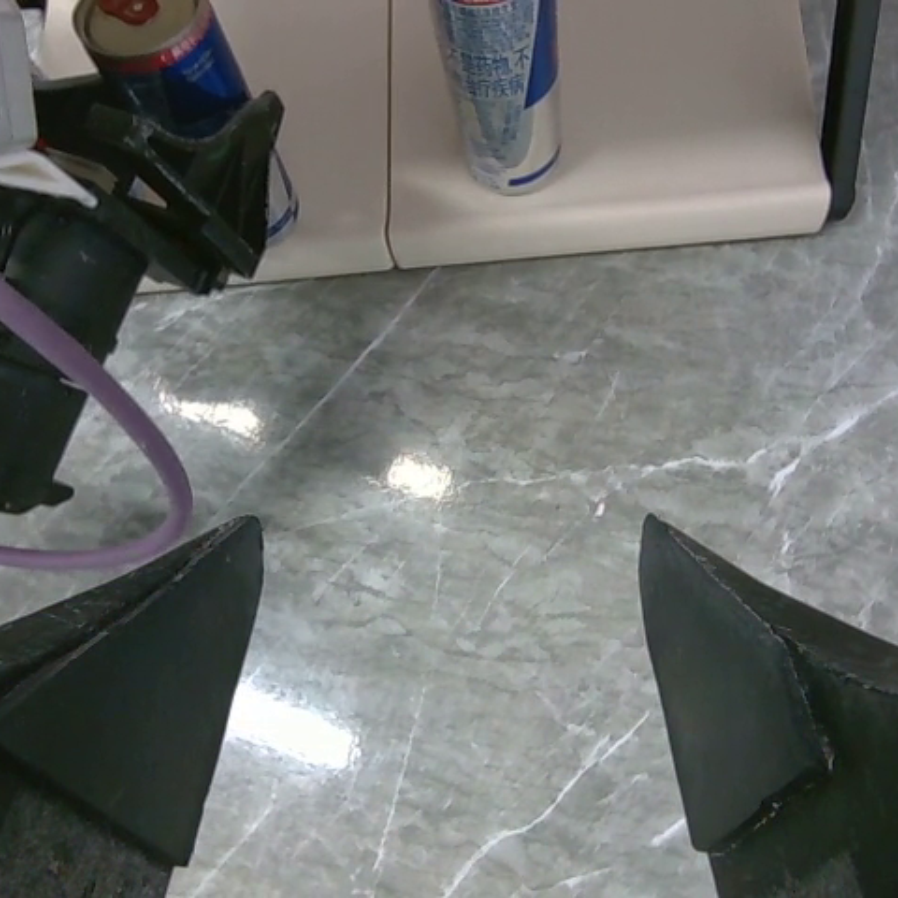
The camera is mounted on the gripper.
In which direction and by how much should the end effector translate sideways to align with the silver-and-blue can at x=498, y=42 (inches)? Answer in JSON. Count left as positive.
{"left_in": -0.5}
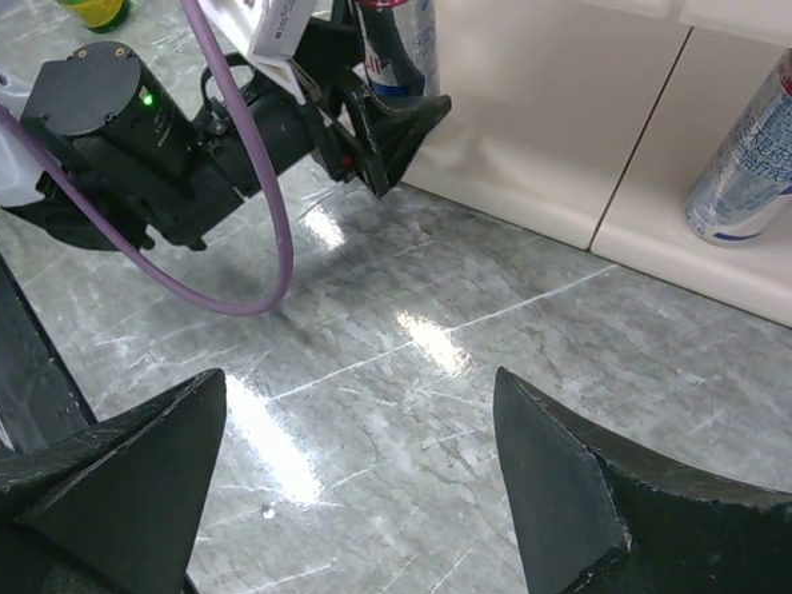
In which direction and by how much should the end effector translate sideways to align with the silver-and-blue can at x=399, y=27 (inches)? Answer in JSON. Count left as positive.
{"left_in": -0.7}
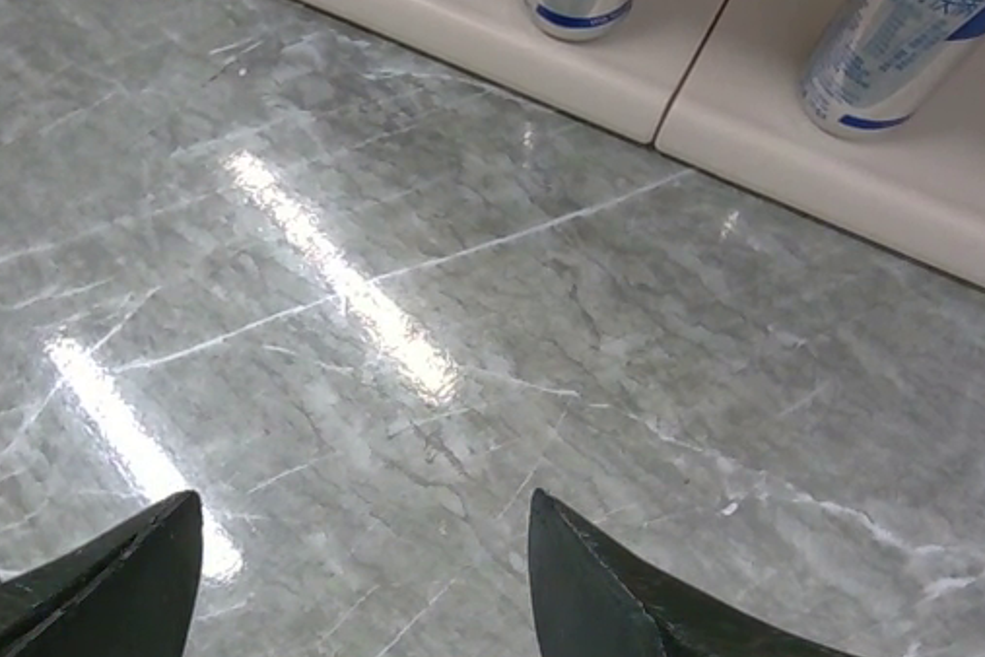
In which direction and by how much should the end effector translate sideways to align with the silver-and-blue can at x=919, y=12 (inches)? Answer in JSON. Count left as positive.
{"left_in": -7.6}
